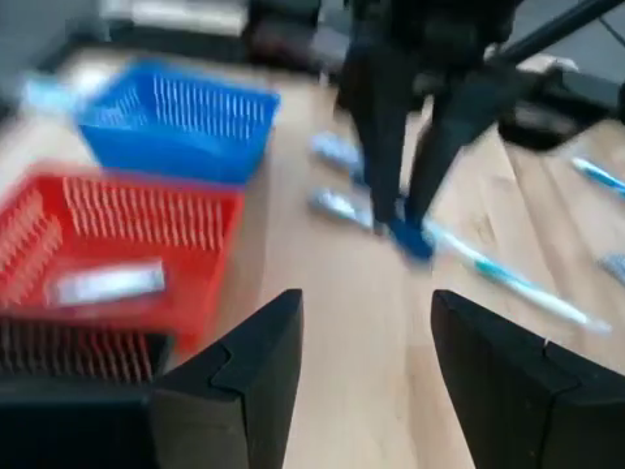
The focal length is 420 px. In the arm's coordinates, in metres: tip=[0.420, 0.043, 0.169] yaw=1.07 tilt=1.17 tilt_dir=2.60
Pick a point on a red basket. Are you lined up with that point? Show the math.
Red basket: at (81, 222)
Spot straight below the gripper: below the image
Offset right in the image ≈ -0.188 m
Offset up in the image ≈ 0.175 m
Image right, in the arm's axes = (cos(yaw), sin(yaw)) = (cos(1.07), sin(1.07)) = (0.480, 0.877)
Image up, in the arm's axes = (-sin(yaw), cos(yaw)) = (-0.877, 0.480)
Move = offset right × image right + offset up × image up = -0.188 × (0.480, 0.877) + 0.175 × (-0.877, 0.480) = (-0.244, -0.081) m
Target = tip + move = (0.420, 0.043) + (-0.244, -0.081) = (0.176, -0.038) m
Length of the move = √((-0.244)² + (-0.081)²) = 0.257 m
Lined up (within 0.02 m)? 0.257 ≥ 0.02, so no
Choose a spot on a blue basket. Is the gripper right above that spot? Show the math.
Blue basket: at (164, 104)
Spot straight below the gripper: below the image
Offset right in the image ≈ -0.169 m
Offset up in the image ≈ 0.338 m
Image right, in the arm's axes = (cos(yaw), sin(yaw)) = (cos(1.07), sin(1.07)) = (0.480, 0.877)
Image up, in the arm's axes = (-sin(yaw), cos(yaw)) = (-0.877, 0.480)
Move = offset right × image right + offset up × image up = -0.169 × (0.480, 0.877) + 0.338 × (-0.877, 0.480) = (-0.378, 0.014) m
Target = tip + move = (0.420, 0.043) + (-0.378, 0.014) = (0.042, 0.057) m
Length of the move = √((-0.378)² + 0.014²) = 0.378 m
Lined up (within 0.02 m)? 0.378 ≥ 0.02, so no
